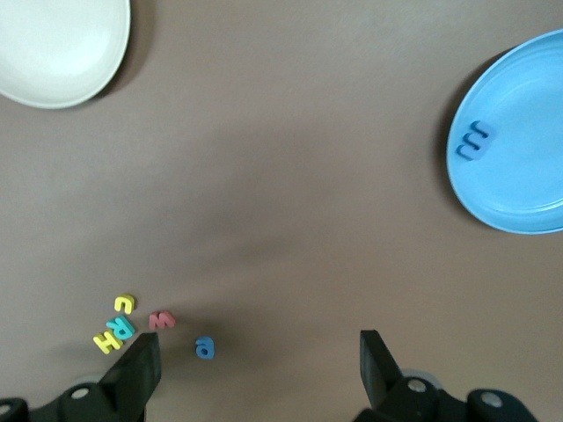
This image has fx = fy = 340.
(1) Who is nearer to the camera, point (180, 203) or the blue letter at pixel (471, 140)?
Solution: The blue letter at pixel (471, 140) is closest.
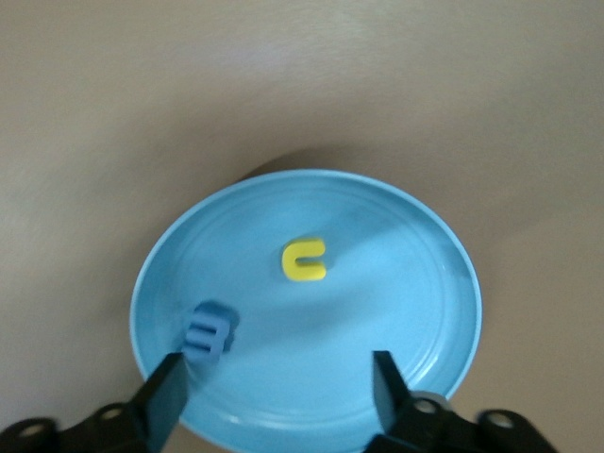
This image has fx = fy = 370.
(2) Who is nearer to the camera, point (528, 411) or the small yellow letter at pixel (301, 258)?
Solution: The small yellow letter at pixel (301, 258) is closest.
